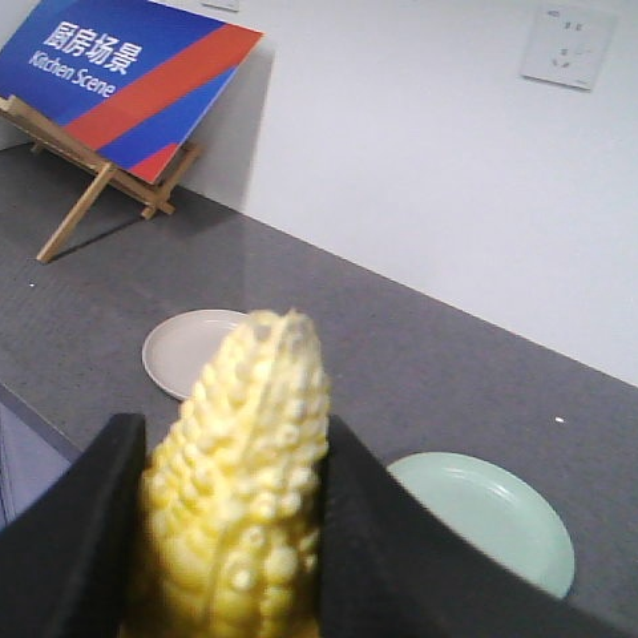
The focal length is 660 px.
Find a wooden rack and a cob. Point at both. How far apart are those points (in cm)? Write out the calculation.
Wooden rack: pixel (47, 136), depth ≈ 103.3 cm
Cob: pixel (223, 568), depth ≈ 8.2 cm
Difference across the image ≈ 40.7 cm
Depth difference = 103.3 − 8.2 = 95.1 cm
Distance = √(difference across the image² + depth difference²) = √(40.7² + 95.1²) = 103.4 cm
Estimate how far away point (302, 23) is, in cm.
103.6
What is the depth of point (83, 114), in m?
1.144
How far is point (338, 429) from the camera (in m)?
0.105
